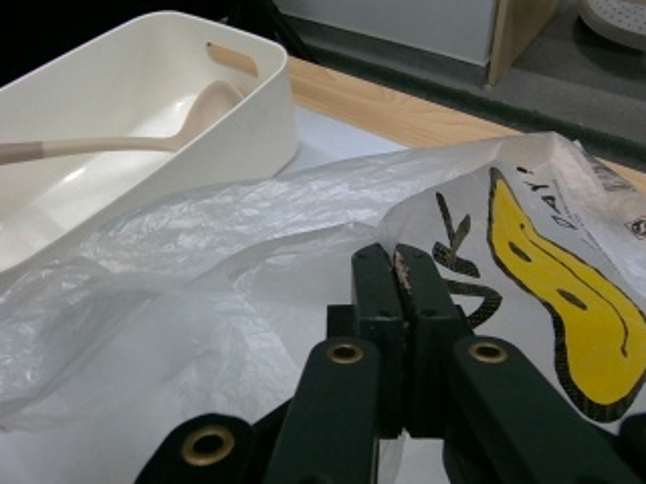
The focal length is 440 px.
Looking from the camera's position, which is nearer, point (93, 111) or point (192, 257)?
point (192, 257)

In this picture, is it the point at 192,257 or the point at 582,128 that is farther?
the point at 582,128

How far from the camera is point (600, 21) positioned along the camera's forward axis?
55.62 inches

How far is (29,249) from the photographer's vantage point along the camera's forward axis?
0.388m

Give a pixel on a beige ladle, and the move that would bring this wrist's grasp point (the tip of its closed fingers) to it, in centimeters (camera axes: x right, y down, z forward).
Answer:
(69,148), offset (-21.9, -8.2, 25.1)

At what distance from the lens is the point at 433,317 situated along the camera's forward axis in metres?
0.075

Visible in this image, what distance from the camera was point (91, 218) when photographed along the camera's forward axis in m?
0.264

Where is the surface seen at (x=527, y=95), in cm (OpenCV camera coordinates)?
(65.8, -47.0, 137.1)

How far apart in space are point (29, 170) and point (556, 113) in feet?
4.457

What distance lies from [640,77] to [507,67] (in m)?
0.408

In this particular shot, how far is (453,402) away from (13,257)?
42.4cm

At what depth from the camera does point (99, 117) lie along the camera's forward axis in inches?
17.38

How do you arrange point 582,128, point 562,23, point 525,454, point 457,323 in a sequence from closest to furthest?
point 525,454 → point 457,323 → point 582,128 → point 562,23

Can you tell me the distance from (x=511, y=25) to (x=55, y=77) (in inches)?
52.95

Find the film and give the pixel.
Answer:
(221, 232)

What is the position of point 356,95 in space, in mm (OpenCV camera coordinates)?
(38, -165, 493)

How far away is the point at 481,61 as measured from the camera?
139.5 centimetres

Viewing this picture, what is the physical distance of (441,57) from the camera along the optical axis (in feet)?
4.790

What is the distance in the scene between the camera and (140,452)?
24.9 centimetres
